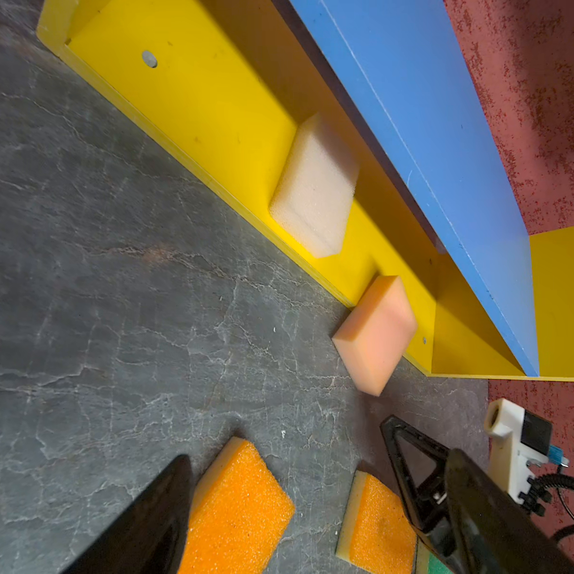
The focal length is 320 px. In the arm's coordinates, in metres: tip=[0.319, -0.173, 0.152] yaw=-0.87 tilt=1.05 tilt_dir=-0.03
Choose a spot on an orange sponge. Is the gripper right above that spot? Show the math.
Orange sponge: pixel (376, 545)
Spot straight below the gripper: (125, 423)
Offset right in the picture ≈ 0.223 m
Offset up in the picture ≈ -0.125 m
Picture right, in the arm's axes = (cos(yaw), sin(yaw)) = (cos(-0.87), sin(-0.87)) = (0.645, -0.764)
Picture up, in the arm's axes = (-sin(yaw), cos(yaw)) = (0.764, 0.645)
Move = offset right × picture right + offset up × picture up = 0.223 × (0.645, -0.764) + (-0.125) × (0.764, 0.645) = (0.048, -0.251) m
New position = tip + move = (0.319, -0.173) + (0.048, -0.251) = (0.367, -0.424) m
Length of the move = √(0.048² + (-0.251)²) = 0.256 m
Lined up (within 0.02 m)? 0.256 ≥ 0.02, so no
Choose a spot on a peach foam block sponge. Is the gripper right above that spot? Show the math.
Peach foam block sponge: pixel (372, 337)
Spot straight below the gripper: (125, 423)
Offset right in the picture ≈ 0.204 m
Offset up in the picture ≈ 0.054 m
Picture right, in the arm's axes = (cos(yaw), sin(yaw)) = (cos(-0.87), sin(-0.87)) = (0.645, -0.764)
Picture up, in the arm's axes = (-sin(yaw), cos(yaw)) = (0.764, 0.645)
Move = offset right × picture right + offset up × picture up = 0.204 × (0.645, -0.764) + 0.054 × (0.764, 0.645) = (0.173, -0.121) m
New position = tip + move = (0.319, -0.173) + (0.173, -0.121) = (0.492, -0.294) m
Length of the move = √(0.173² + (-0.121)²) = 0.211 m
Lined up (within 0.02 m)? 0.211 ≥ 0.02, so no
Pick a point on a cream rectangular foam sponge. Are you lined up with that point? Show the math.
Cream rectangular foam sponge: pixel (312, 202)
Spot straight below the gripper: (125, 423)
Offset right in the picture ≈ 0.110 m
Offset up in the picture ≈ 0.155 m
Picture right, in the arm's axes = (cos(yaw), sin(yaw)) = (cos(-0.87), sin(-0.87)) = (0.645, -0.764)
Picture up, in the arm's axes = (-sin(yaw), cos(yaw)) = (0.764, 0.645)
Move = offset right × picture right + offset up × picture up = 0.110 × (0.645, -0.764) + 0.155 × (0.764, 0.645) = (0.189, 0.016) m
New position = tip + move = (0.319, -0.173) + (0.189, 0.016) = (0.508, -0.157) m
Length of the move = √(0.189² + 0.016²) = 0.190 m
Lined up (within 0.02 m)? 0.190 ≥ 0.02, so no
